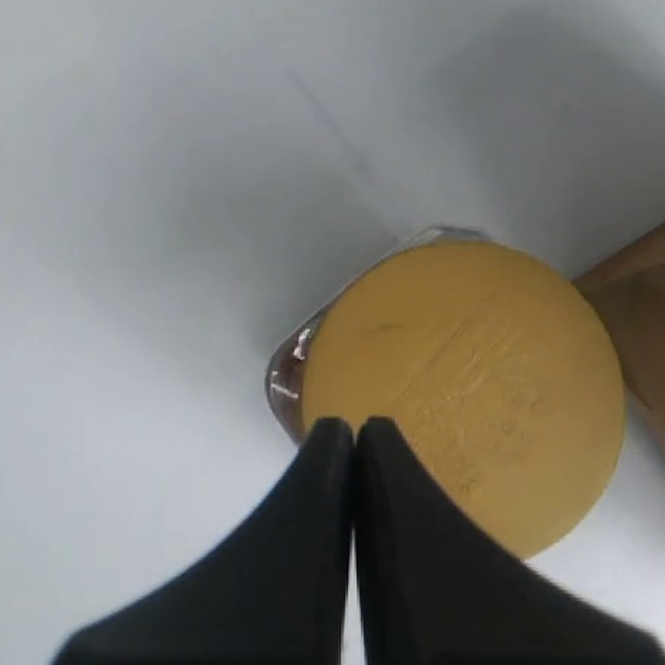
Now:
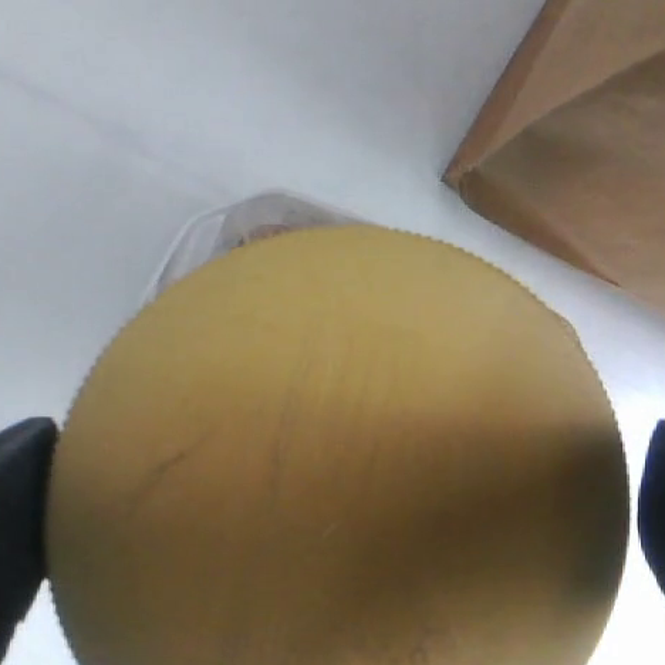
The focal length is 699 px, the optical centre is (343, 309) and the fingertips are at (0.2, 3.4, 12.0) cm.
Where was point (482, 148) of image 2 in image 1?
[599, 280]
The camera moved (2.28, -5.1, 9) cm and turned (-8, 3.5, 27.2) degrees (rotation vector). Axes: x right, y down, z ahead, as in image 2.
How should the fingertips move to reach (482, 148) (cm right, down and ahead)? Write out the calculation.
Match in image 1: (599, 280)
Lens distortion: small
With the camera's turn undone = (599, 280) rotated by (8, -3.5, -27.2) degrees = (495, 80)
Parallax in y = 80 - 148 = -68 px
Pixels from centre = 80 - 309 = -229 px
Depth = (focal length × move down - pixels from centre × move ahead) / parallax = (699 × (-5.1) - (-229) × 9) / (-68) = (-3564.9 - (-2061)) / (-68) = -1503.9 / (-68) = 22.1 cm
Right of the camera = (x - centre x) × depth / focal length = (482 - 343) × 22.1 / 699 = 4.4 cm
Down from the camera = (y - centre y) × depth / focal length = (148 - 309) × 22.1 / 699 = -5.1 cm
From the fingertips = (right, down, depth) - fingertips = (4.4, -5.1, 22.1) - (0.2, 3.4, 12.0) = (4.2, -8.5, 10.1) cm
Between the fingers? no
